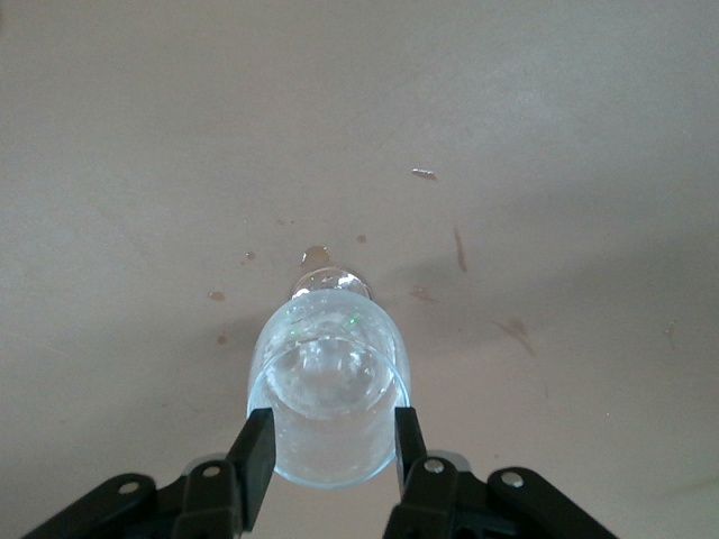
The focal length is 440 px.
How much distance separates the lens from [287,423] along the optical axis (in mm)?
202

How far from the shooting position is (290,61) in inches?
13.19

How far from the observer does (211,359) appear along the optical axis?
36.1 centimetres

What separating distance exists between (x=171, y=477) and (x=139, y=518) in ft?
1.04

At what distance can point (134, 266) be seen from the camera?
1.141 feet

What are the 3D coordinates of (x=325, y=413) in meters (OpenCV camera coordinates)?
(-0.019, 0.072, 0.220)

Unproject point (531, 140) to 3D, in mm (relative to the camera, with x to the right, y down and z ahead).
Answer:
(139, -107, 354)

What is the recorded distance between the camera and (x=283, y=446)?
7.33 inches

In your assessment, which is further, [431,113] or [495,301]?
[495,301]

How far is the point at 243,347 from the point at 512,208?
0.827 ft

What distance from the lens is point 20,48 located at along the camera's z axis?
0.32 meters

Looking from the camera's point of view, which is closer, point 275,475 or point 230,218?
point 230,218

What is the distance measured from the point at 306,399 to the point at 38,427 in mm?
287

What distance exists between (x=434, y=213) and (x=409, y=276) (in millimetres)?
56

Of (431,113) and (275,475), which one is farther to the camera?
(275,475)

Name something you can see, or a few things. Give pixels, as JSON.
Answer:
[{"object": "glass", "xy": [328, 372]}]

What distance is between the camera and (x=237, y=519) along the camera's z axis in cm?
10.3

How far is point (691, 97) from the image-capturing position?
356mm
